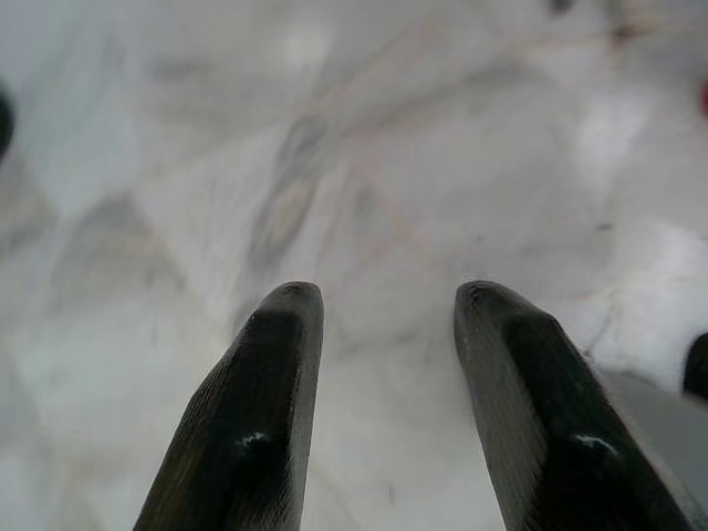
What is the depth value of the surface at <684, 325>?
about 600 millimetres
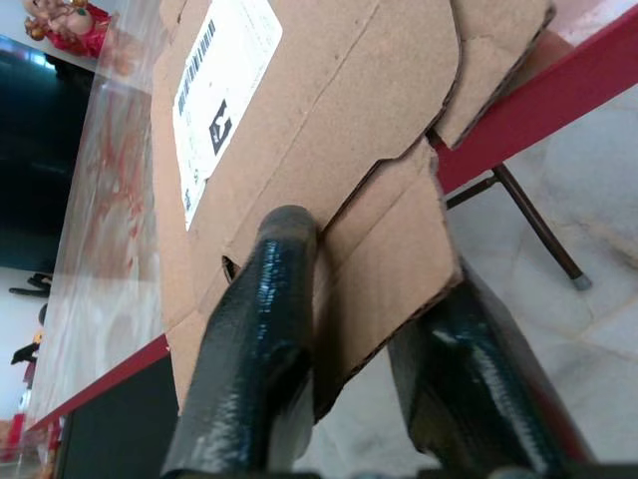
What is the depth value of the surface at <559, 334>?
about 731 millimetres
